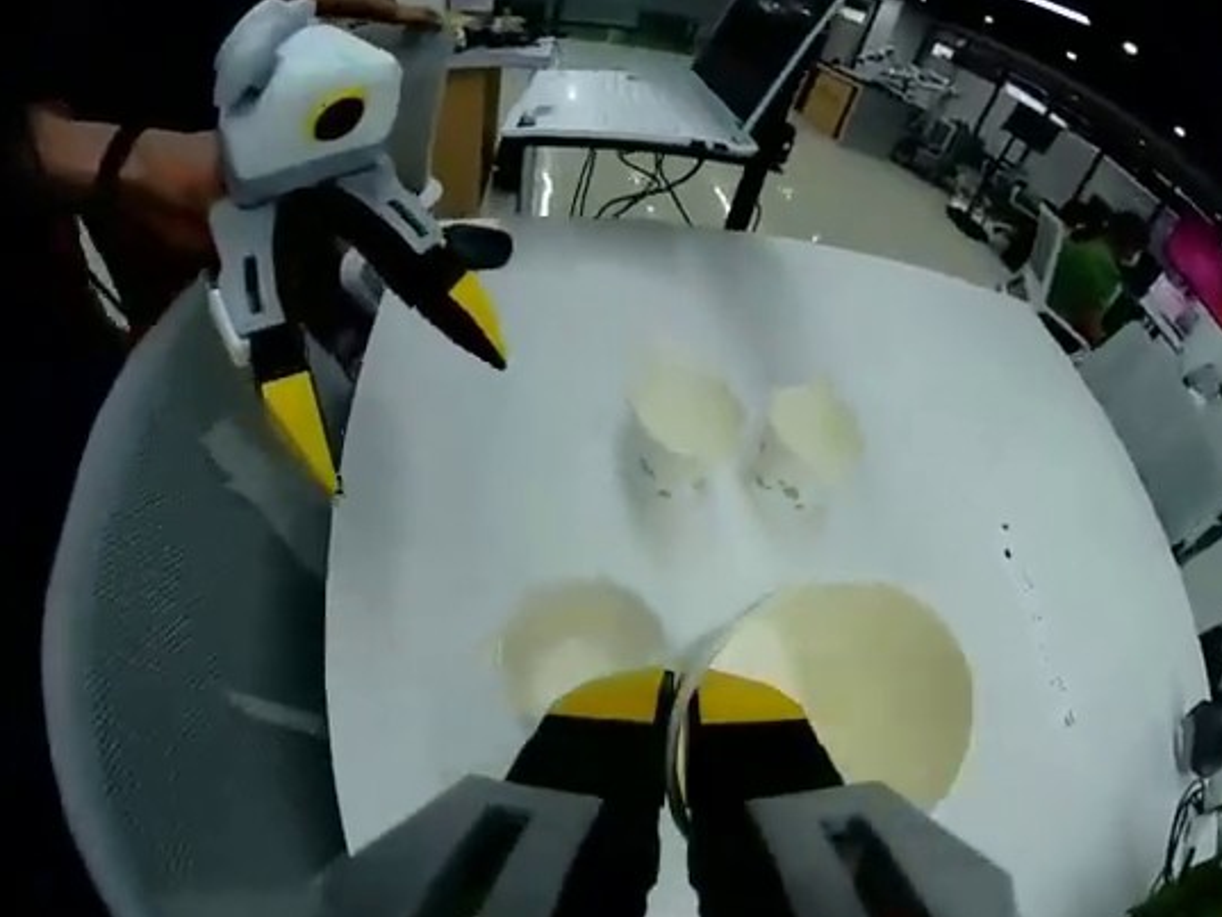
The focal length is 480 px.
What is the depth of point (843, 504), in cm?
38.5
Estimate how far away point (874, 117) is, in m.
3.473
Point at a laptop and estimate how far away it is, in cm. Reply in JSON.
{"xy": [658, 103], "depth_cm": 48.7}
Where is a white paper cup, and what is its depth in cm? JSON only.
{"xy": [811, 449], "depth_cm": 30.5}
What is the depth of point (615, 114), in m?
0.439
